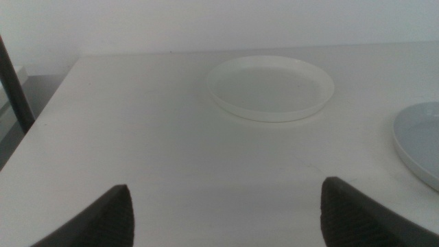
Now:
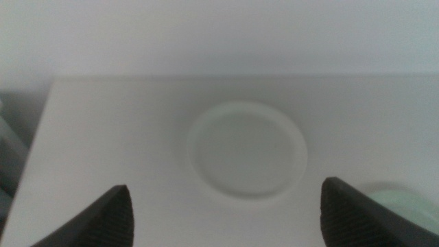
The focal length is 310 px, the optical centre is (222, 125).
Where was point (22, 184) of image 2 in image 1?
[40, 118]
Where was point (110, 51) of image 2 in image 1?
[134, 29]
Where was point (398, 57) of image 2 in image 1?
[404, 25]
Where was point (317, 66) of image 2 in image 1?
[328, 40]
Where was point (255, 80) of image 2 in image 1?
[270, 55]
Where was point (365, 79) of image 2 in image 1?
[378, 50]
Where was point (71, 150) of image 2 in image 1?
[92, 97]
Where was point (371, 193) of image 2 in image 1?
[409, 111]
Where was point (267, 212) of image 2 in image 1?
[296, 128]
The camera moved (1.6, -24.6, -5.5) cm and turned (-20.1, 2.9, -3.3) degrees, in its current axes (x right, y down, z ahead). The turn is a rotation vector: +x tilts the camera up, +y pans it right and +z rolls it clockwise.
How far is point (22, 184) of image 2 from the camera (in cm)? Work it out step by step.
Same point in image 1: (40, 118)
Lens distortion: small
Corrected for the turn = (40, 118) rotated by (20.1, -2.9, 3.3) degrees = (6, -11)
Shift in y = -11 - 184 = -195 px
Pixels from centre = -11 - 125 = -136 px
Depth = (focal length × move down - pixels from centre × move ahead) / shift = (310 × (-24.6) - (-136) × (-5.5)) / (-195) = (-7626 - 748) / (-195) = -8374 / (-195) = 42.9 cm
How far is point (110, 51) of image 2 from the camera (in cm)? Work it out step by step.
Same point in image 1: (134, 29)
Lens distortion: small
Corrected for the turn = (134, 29) rotated by (20.1, -2.9, 3.3) degrees = (107, -122)
Shift in y = -122 - 51 = -173 px
Pixels from centre = -122 - 125 = -247 px
Depth = (focal length × move down - pixels from centre × move ahead) / shift = (310 × (-24.6) - (-247) × (-5.5)) / (-173) = (-7626 - 1358.5) / (-173) = -8984.5 / (-173) = 51.9 cm
